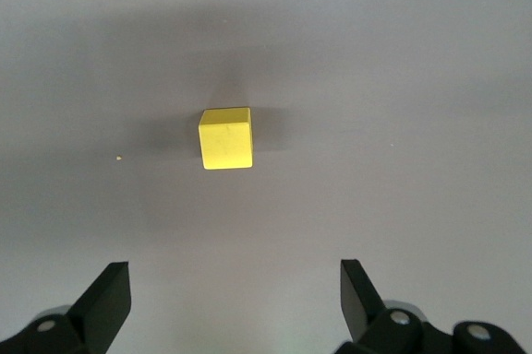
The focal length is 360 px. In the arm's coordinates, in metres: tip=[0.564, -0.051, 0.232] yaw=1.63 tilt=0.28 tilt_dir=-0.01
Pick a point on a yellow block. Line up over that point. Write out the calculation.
Yellow block: pixel (224, 126)
Spot straight below the gripper: (249, 123)
Error right in the picture ≈ -0.023 m
Error up in the picture ≈ -0.002 m
Picture right, in the arm's axes = (cos(yaw), sin(yaw)) = (cos(1.63), sin(1.63)) = (-0.059, 0.998)
Picture up, in the arm's axes = (-sin(yaw), cos(yaw)) = (-0.998, -0.059)
Move = error right · picture right + error up · picture up = -0.023 · (-0.059, 0.998) + (-0.002) · (-0.998, -0.059) = (0.003, -0.023) m
Goal = tip + move = (0.564, -0.051) + (0.003, -0.023) = (0.567, -0.074) m
Length of the move = √(0.003² + (-0.023)²) = 0.023 m
Lined up before the move (within 0.02 m)? 0.023 ≥ 0.02, so no
